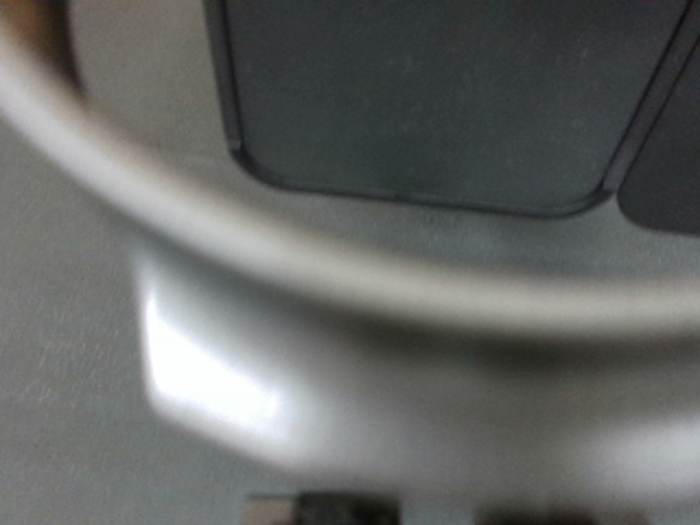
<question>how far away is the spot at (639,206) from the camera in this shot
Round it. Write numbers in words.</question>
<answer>twenty-one centimetres</answer>
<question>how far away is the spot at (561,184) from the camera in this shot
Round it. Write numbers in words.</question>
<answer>twenty centimetres</answer>
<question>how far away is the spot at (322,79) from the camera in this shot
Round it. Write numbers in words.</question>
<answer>eighteen centimetres</answer>
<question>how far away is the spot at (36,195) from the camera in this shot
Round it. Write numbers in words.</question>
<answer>thirty-four centimetres</answer>
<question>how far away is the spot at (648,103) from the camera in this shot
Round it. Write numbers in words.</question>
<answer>eighteen centimetres</answer>
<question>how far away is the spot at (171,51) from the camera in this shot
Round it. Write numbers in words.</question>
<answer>forty-two centimetres</answer>
